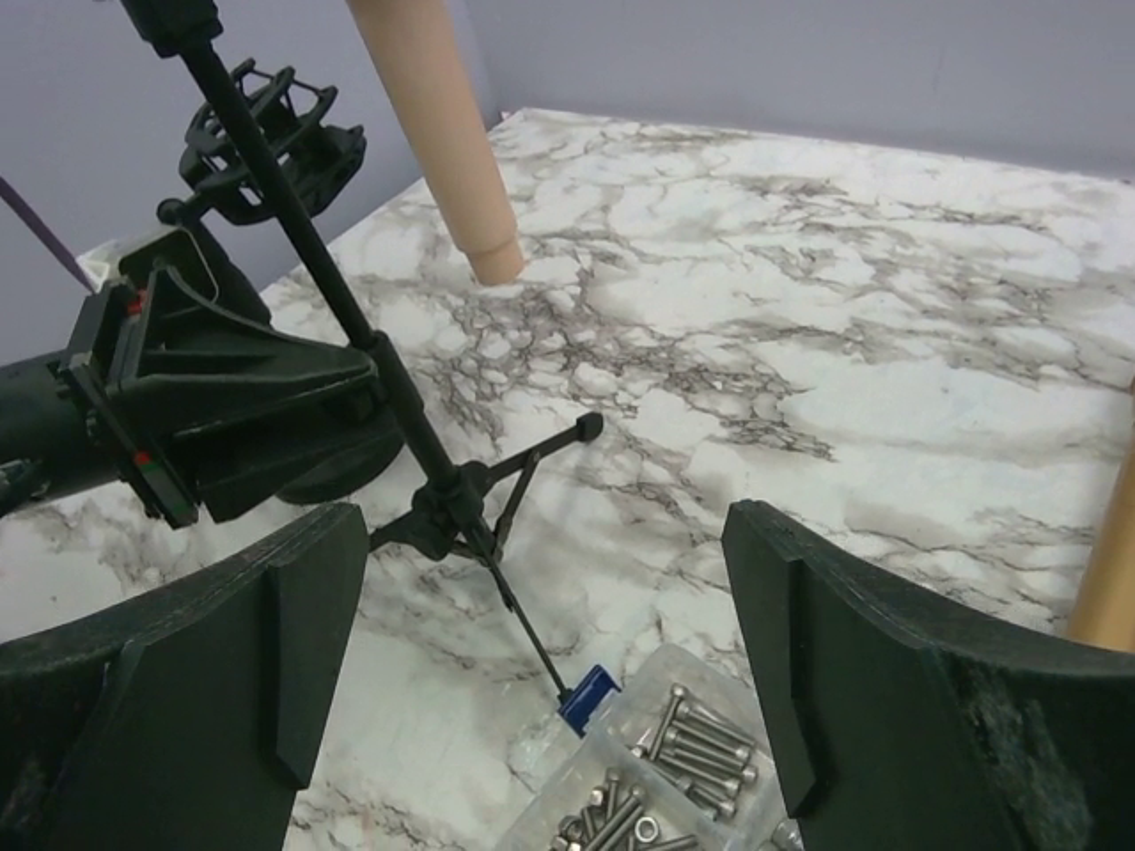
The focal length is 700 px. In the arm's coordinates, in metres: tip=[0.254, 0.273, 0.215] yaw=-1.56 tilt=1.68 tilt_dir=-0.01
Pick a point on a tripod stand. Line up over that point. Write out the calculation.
Tripod stand: pixel (444, 523)
Spot straight below the gripper: (666, 814)
Error right in the image ≈ -0.089 m
Error up in the image ≈ 0.119 m
Image right, in the arm's axes = (cos(yaw), sin(yaw)) = (cos(-1.56), sin(-1.56)) = (0.011, -1.000)
Image up, in the arm's axes = (-sin(yaw), cos(yaw)) = (1.000, 0.011)
Move = error right × image right + error up × image up = -0.089 × (0.011, -1.000) + 0.119 × (1.000, 0.011) = (0.118, 0.090) m
Goal = tip + move = (0.254, 0.273) + (0.118, 0.090) = (0.372, 0.363) m
Length of the move = √(0.118² + 0.090²) = 0.148 m
Lined up already (within 0.02 m)? 0.148 ≥ 0.02, so no
